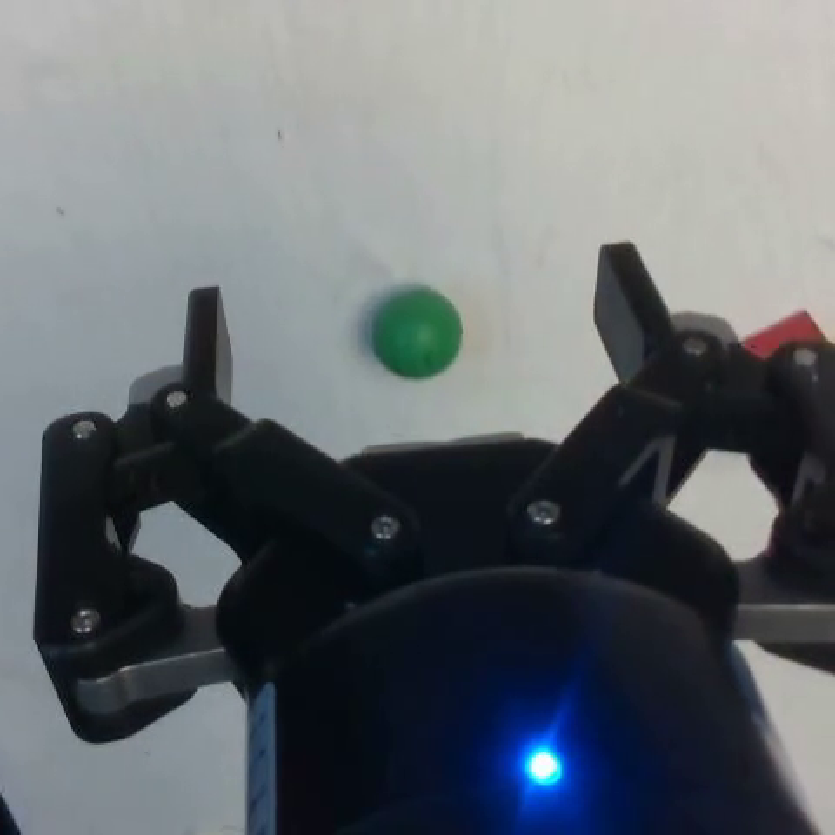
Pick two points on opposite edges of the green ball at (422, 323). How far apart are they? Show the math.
Real size ~ 4.4 cm
Edges: (382, 364), (448, 298)
Size in pixels = sqrt((448 - 382)**2 + (364 - 298)**2) = 93 px
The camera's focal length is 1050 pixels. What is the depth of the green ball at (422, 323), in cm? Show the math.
Depth = focal length * real size / size in pixels = 1050 * 4.4 / 93 = 49.7 cm
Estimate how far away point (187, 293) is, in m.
0.531
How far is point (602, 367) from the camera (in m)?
0.537
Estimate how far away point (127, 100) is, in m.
0.476
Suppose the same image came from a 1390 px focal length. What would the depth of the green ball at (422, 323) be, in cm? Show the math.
Depth = focal length * real size / size in pixels = 1390 * 4.4 / 93 = 65.8 cm
